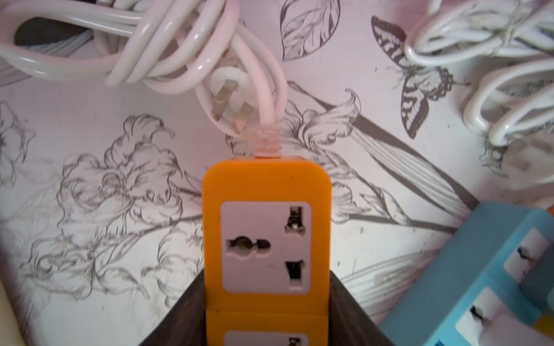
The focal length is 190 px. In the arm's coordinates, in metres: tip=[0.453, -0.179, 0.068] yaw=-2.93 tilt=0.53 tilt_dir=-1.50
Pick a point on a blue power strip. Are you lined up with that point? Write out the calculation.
Blue power strip: pixel (466, 269)
Spot straight below the gripper: (268, 279)
Offset right in the image ≈ 0.138 m
Offset up in the image ≈ -0.012 m (measured parallel to the ground, though from here the point appears above the landing spot)
Image right, in the arm's axes = (cos(yaw), sin(yaw)) = (cos(-2.93), sin(-2.93)) = (-0.978, -0.210)
Image up, in the arm's axes = (-sin(yaw), cos(yaw)) = (0.210, -0.978)
Move = offset right · image right + offset up · image up = 0.138 · (-0.978, -0.210) + (-0.012) · (0.210, -0.978) = (-0.137, -0.017) m
Target = tip + move = (0.453, -0.179) + (-0.137, -0.017) = (0.316, -0.196) m
Distance to move = √((-0.137)² + (-0.017)²) = 0.138 m
Lined up (within 0.02 m)? 0.138 ≥ 0.02, so no
